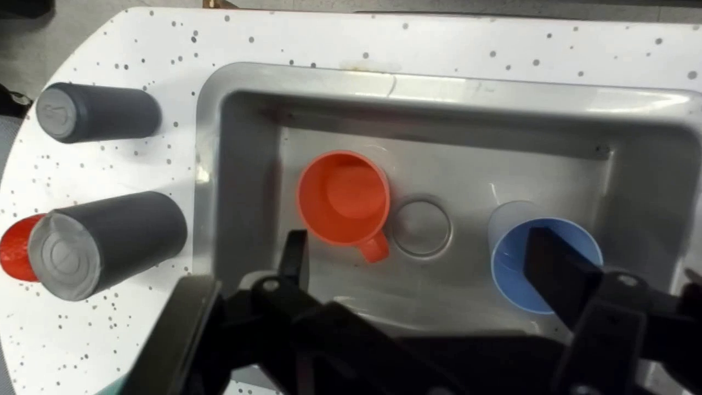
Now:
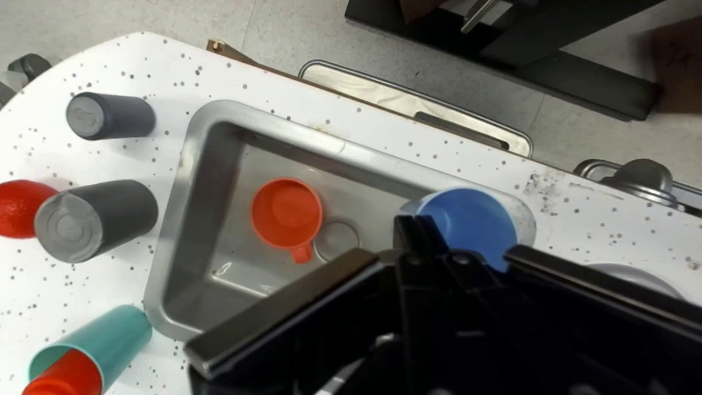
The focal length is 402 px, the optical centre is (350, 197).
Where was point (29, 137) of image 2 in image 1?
[44, 166]
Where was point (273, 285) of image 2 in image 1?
[350, 294]
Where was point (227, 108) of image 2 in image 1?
[237, 73]
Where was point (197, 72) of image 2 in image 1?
[194, 39]
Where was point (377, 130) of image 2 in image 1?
[438, 48]
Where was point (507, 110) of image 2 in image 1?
hidden
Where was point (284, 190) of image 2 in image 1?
[337, 172]
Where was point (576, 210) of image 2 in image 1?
out of view
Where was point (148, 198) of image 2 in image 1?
[170, 209]
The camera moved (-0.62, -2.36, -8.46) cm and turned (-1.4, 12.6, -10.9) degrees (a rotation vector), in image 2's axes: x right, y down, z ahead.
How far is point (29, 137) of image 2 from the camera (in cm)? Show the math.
In image 1: (44, 166)
Lens distortion: small
With the camera's turn undone = (44, 166) rotated by (1.4, -12.6, 10.9) degrees = (-112, 67)
Parallax in x = -112 − 29 = -141 px
Pixels from centre = -112 − 350 = -462 px
Depth = (focal length × move right − pixels from centre × move ahead) / parallax = (402 × (-0.62) − (-462) × (-8.46)) / (-141) = (-249.24 − 3908.52) / (-141) = -4157.76 / (-141) = 29.5 cm
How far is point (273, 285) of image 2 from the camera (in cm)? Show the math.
In image 1: (350, 294)
Lens distortion: small
With the camera's turn undone = (350, 294) rotated by (1.4, -12.6, 10.9) degrees = (243, 276)
Parallax in x = 243 − 273 = -30 px
Pixels from centre = 243 − 350 = -107 px
Depth = (focal length × move right − pixels from centre × move ahead) / parallax = (402 × (-0.62) − (-107) × (-8.46)) / (-30) = (-249.24 − 905.22) / (-30) = -1154.46 / (-30) = 38.5 cm
